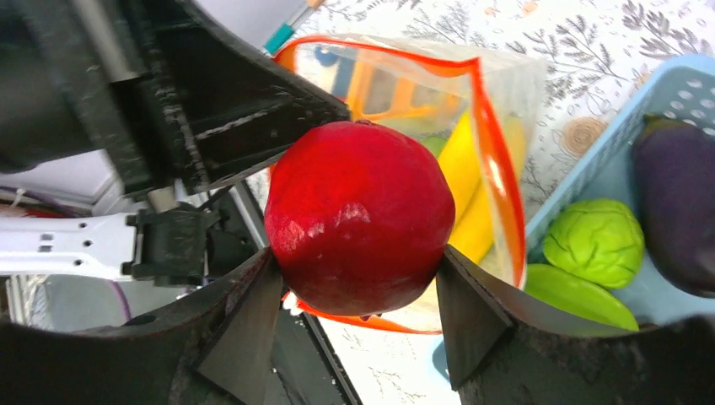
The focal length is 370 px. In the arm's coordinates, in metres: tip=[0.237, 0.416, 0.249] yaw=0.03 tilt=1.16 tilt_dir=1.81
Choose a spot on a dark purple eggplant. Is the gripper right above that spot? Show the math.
Dark purple eggplant: at (674, 148)
Spot straight below the gripper: (359, 251)
Gap right in the image ≈ 0.164 m
Gap up in the image ≈ 0.085 m
Image right, in the arm's axes = (cos(yaw), sin(yaw)) = (cos(0.03), sin(0.03)) = (1.000, 0.030)
Image up, in the arm's axes = (-sin(yaw), cos(yaw)) = (-0.030, 1.000)
Move = gap right × image right + gap up × image up = 0.164 × (1.000, 0.030) + 0.085 × (-0.030, 1.000) = (0.161, 0.090) m
New position = tip + move = (0.237, 0.416) + (0.161, 0.090) = (0.398, 0.506) m
Length of the move = √(0.161² + 0.090²) = 0.184 m
Lined up (within 0.02 m)? 0.184 ≥ 0.02, so no
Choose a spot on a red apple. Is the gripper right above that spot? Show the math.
Red apple: at (361, 206)
Spot straight below the gripper: (359, 251)
Gap right in the image ≈ 0.021 m
Gap up in the image ≈ 0.007 m
Image right, in the arm's axes = (cos(yaw), sin(yaw)) = (cos(0.03), sin(0.03)) = (1.000, 0.030)
Image up, in the arm's axes = (-sin(yaw), cos(yaw)) = (-0.030, 1.000)
Move = gap right × image right + gap up × image up = 0.021 × (1.000, 0.030) + 0.007 × (-0.030, 1.000) = (0.021, 0.008) m
New position = tip + move = (0.237, 0.416) + (0.021, 0.008) = (0.258, 0.424) m
Length of the move = √(0.021² + 0.008²) = 0.022 m
Lined up (within 0.02 m)? 0.022 ≥ 0.02, so no
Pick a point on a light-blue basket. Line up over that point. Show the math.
Light-blue basket: at (676, 94)
Spot straight below the gripper: (359, 251)
Gap right in the image ≈ 0.169 m
Gap up in the image ≈ 0.121 m
Image right, in the arm's axes = (cos(yaw), sin(yaw)) = (cos(0.03), sin(0.03)) = (1.000, 0.030)
Image up, in the arm's axes = (-sin(yaw), cos(yaw)) = (-0.030, 1.000)
Move = gap right × image right + gap up × image up = 0.169 × (1.000, 0.030) + 0.121 × (-0.030, 1.000) = (0.165, 0.126) m
New position = tip + move = (0.237, 0.416) + (0.165, 0.126) = (0.402, 0.542) m
Length of the move = √(0.165² + 0.126²) = 0.208 m
Lined up before moving (within 0.02 m)? 0.208 ≥ 0.02, so no
